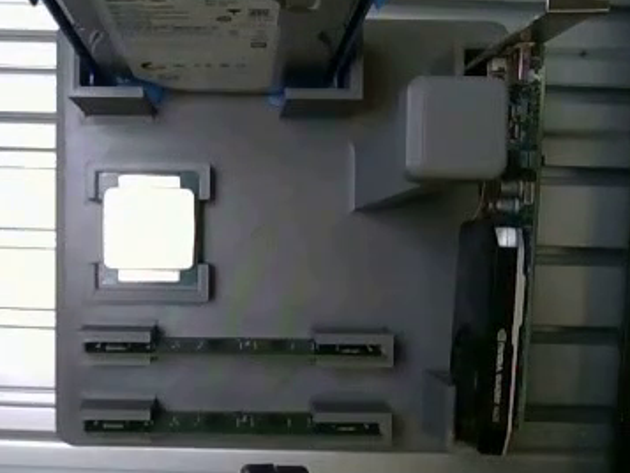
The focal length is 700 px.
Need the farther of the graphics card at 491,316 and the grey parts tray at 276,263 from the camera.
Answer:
The grey parts tray, by depth.
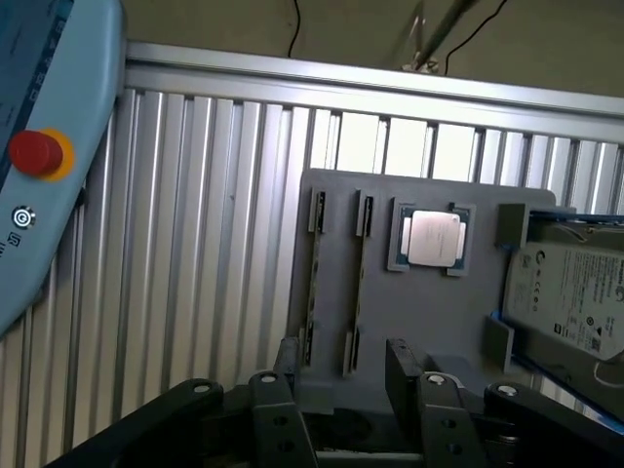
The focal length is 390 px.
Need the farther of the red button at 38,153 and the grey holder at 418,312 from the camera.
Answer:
The grey holder, by depth.
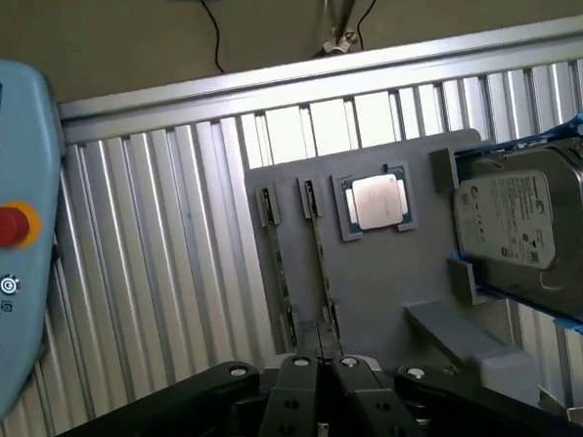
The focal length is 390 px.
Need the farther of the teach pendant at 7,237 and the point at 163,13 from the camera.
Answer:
The point at 163,13, by depth.
